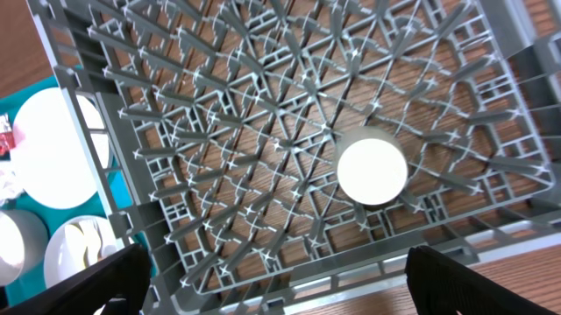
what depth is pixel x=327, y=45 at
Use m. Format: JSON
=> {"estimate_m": 0.353}
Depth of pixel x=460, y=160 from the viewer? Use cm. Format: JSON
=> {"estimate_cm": 32.6}
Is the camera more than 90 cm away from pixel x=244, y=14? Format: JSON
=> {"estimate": false}
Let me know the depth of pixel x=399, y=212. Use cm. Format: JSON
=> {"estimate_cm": 34.7}
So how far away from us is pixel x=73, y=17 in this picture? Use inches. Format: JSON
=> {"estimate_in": 15.1}
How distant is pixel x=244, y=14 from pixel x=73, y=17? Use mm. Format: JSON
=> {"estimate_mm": 236}
